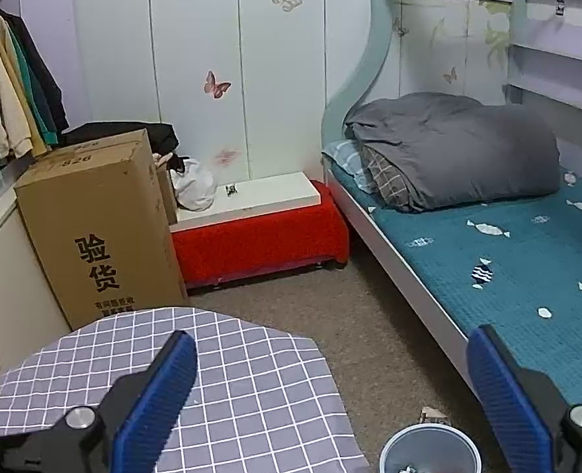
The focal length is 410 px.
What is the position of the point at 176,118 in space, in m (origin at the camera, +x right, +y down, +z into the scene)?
(-0.532, -0.535, 1.756)

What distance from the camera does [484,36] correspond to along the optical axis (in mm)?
1835

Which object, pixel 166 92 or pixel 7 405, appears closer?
pixel 7 405

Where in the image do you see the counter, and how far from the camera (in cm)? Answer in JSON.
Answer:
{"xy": [221, 446], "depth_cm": 46.2}

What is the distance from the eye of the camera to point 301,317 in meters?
1.670

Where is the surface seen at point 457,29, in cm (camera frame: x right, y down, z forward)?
(84.8, -108.4, 179.4)

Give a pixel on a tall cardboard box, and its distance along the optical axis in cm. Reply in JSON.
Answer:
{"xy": [102, 221], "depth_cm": 118.4}

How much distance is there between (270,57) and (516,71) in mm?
1403

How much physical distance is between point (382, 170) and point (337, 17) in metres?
0.798

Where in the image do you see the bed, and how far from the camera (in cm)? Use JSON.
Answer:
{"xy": [539, 274], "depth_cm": 108.6}

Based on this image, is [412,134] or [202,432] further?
[412,134]

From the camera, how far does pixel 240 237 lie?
1717 millimetres

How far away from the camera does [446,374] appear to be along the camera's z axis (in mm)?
1312

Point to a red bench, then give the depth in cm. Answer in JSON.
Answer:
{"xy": [261, 241], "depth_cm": 174.7}

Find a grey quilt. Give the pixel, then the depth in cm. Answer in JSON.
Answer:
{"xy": [453, 148], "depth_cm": 143.3}

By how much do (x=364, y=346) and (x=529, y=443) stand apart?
1.495 meters

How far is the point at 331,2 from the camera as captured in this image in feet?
5.382

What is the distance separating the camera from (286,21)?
65.00 inches

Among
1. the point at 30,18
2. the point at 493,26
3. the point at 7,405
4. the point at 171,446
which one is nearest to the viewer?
the point at 171,446

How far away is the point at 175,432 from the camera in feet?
1.583

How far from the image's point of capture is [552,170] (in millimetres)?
1468

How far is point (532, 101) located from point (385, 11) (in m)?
1.000
